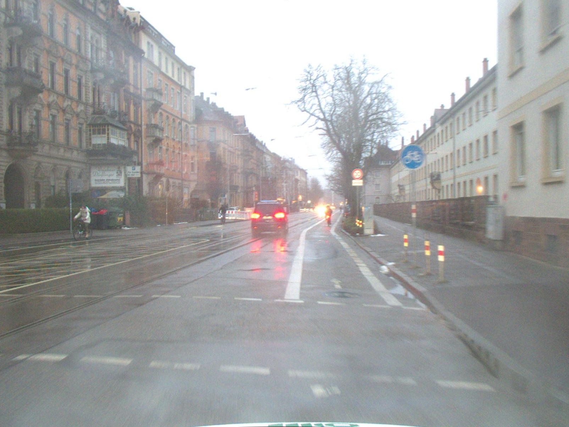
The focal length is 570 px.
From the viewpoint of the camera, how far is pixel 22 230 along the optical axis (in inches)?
1116

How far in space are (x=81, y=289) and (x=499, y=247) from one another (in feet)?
39.3

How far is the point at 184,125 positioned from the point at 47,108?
3505 centimetres

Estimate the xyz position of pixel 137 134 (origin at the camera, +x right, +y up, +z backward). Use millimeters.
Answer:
(-15065, 7691, -58747)

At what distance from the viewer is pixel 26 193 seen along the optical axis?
3882 cm

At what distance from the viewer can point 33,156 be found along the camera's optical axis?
39.2m

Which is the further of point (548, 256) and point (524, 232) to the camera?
point (524, 232)

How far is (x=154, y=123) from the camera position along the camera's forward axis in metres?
62.0

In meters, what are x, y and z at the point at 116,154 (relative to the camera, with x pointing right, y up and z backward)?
(-14.31, 4.78, -48.87)

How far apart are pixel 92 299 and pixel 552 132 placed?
1097 centimetres

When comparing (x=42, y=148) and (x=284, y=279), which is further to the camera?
(x=42, y=148)

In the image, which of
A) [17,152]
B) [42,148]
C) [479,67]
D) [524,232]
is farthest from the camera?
[42,148]

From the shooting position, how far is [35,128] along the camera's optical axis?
1547 inches

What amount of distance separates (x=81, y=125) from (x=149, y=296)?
40758 mm

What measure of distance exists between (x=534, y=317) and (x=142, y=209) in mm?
37607

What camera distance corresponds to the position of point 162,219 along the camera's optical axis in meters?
47.8

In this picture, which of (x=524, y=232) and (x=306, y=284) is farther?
(x=524, y=232)

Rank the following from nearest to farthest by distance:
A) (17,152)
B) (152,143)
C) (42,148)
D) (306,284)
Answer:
(306,284) < (17,152) < (42,148) < (152,143)

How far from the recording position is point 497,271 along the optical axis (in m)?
12.3

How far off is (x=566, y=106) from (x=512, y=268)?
3.53 metres

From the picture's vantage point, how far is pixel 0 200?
35.3m

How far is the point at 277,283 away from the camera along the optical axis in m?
11.7

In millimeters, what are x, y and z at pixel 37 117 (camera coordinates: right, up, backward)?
(-17475, 6470, -40613)
